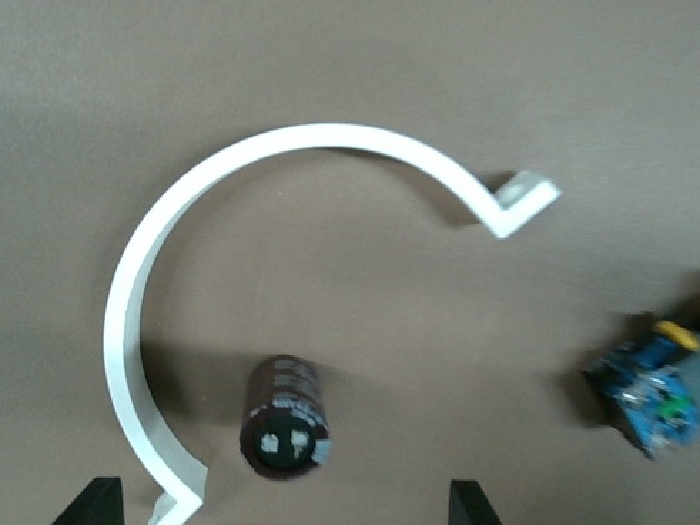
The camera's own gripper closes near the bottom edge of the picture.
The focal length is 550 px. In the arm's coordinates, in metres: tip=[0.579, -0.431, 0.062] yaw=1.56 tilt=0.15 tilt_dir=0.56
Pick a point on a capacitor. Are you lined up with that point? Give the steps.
Capacitor: pixel (285, 441)
Where the gripper would land: (285, 479)
Error right in the picture ≈ 0.000 m
Error up in the picture ≈ 0.014 m
Picture right, in the arm's axes = (cos(yaw), sin(yaw)) = (cos(1.56), sin(1.56)) = (0.011, 1.000)
Picture up, in the arm's axes = (-sin(yaw), cos(yaw)) = (-1.000, 0.011)
Move = error right × picture right + error up × picture up = 0.000 × (0.011, 1.000) + 0.014 × (-1.000, 0.011) = (-0.014, 0.000) m
Target = tip + move = (0.579, -0.431) + (-0.014, 0.000) = (0.565, -0.431) m
Distance to move = √((-0.014)² + 0.000²) = 0.014 m
Lined up (within 0.02 m)? 0.014 < 0.02, so yes
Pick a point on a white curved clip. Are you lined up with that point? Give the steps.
White curved clip: pixel (526, 194)
Where the gripper would land: (285, 479)
Error right in the picture ≈ 0.085 m
Error up in the picture ≈ 0.091 m
Picture right, in the arm's axes = (cos(yaw), sin(yaw)) = (cos(1.56), sin(1.56)) = (0.011, 1.000)
Picture up, in the arm's axes = (-sin(yaw), cos(yaw)) = (-1.000, 0.011)
Move = error right × picture right + error up × picture up = 0.085 × (0.011, 1.000) + 0.091 × (-1.000, 0.011) = (-0.090, 0.086) m
Target = tip + move = (0.579, -0.431) + (-0.090, 0.086) = (0.489, -0.345) m
Distance to move = √((-0.090)² + 0.086²) = 0.124 m
Lined up (within 0.02 m)? 0.124 ≥ 0.02, so no
